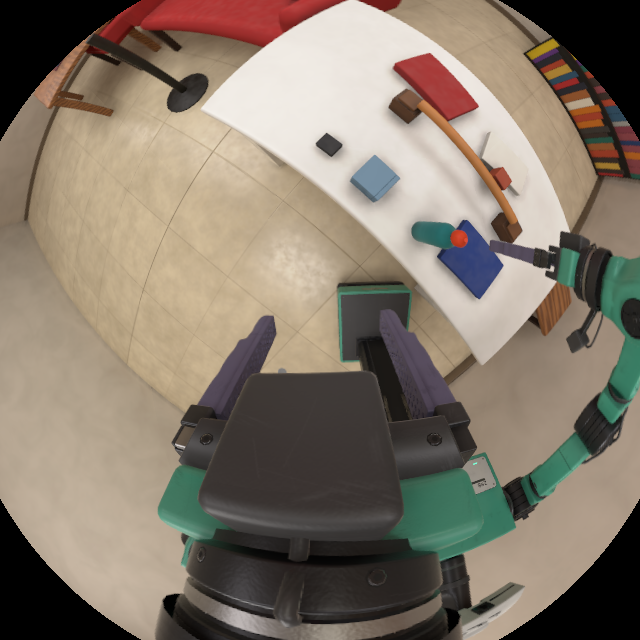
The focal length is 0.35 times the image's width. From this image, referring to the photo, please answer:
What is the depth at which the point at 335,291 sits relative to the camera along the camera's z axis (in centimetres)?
135.7

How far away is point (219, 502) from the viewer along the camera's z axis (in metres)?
0.022

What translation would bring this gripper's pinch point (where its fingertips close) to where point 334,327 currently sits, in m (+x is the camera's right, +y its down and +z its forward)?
(0.091, 0.048, 1.295)

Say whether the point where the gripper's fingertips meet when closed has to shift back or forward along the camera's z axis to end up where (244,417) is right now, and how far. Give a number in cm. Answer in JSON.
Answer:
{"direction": "back", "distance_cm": 13.1}

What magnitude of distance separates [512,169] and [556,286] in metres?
0.946

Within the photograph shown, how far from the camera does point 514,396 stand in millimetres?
982

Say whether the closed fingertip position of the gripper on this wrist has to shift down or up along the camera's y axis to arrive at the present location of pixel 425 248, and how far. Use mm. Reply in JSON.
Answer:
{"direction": "up", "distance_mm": 193}

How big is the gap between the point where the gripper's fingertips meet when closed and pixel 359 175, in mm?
405

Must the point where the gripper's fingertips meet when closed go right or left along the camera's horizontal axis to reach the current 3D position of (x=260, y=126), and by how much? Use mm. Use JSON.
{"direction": "left", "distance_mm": 159}

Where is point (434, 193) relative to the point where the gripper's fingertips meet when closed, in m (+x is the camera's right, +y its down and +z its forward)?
(0.293, -0.331, 0.288)

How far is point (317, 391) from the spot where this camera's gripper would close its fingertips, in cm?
12.5

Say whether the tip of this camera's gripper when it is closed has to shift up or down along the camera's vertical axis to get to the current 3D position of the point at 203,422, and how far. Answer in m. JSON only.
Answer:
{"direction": "down", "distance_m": 0.032}

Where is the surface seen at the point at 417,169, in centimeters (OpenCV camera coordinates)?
(24.8, -38.3, 43.3)

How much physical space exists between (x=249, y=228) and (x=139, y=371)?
2010 mm

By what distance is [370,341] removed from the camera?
1.180 metres

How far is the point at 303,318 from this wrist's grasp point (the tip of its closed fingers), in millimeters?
1283

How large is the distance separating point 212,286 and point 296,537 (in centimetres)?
155.8

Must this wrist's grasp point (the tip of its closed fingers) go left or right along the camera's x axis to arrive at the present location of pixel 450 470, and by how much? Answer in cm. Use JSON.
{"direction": "right", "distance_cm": 2.8}

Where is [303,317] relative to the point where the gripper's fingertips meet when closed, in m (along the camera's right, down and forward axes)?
(-0.113, -0.018, 1.274)

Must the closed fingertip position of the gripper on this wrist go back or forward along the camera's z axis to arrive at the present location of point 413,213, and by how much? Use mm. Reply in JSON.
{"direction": "forward", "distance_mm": 317}
